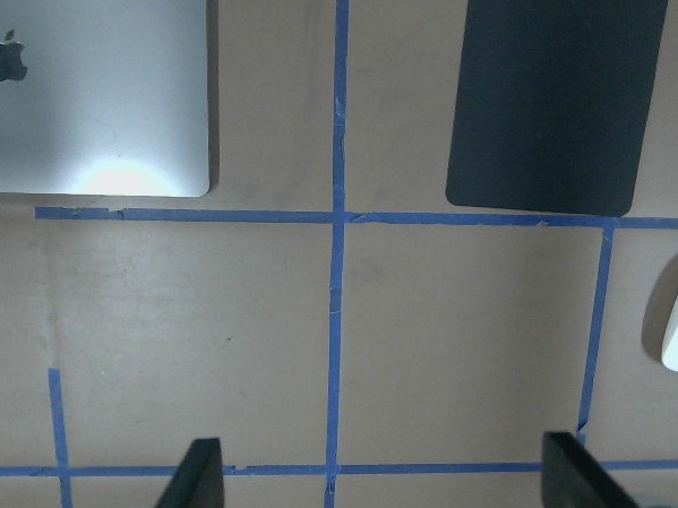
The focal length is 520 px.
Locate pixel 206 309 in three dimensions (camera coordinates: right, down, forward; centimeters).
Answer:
(-11.6, 4.8, 45.8)

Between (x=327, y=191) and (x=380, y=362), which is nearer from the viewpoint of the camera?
(x=327, y=191)

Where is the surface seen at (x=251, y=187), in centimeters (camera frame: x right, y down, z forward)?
(-7.3, -5.6, 43.8)

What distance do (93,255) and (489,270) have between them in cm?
34.1

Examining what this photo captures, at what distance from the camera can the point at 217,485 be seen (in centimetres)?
14.1

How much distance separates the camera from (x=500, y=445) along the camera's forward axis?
1.639 feet

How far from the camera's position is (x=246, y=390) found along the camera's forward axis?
0.476m

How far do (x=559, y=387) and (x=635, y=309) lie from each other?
0.100m

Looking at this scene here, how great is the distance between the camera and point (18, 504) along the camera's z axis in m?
0.489

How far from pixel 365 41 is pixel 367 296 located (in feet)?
0.699

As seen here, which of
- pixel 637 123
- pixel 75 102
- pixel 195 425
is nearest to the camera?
pixel 75 102

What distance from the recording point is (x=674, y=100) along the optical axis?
1.432 feet

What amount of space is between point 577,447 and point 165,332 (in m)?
0.392

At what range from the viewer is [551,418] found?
49.6 cm

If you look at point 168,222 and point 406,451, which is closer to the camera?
point 168,222

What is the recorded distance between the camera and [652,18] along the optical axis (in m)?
0.421

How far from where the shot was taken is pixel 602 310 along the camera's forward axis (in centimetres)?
47.5

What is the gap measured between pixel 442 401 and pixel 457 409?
0.018 meters

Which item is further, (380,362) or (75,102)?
(380,362)

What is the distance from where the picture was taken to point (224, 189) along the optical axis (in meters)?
0.437

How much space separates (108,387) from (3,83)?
0.870 ft

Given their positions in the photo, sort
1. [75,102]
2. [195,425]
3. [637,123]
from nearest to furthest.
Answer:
[75,102] < [637,123] < [195,425]

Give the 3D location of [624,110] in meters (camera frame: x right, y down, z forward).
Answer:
(0.240, -0.121, 0.436)
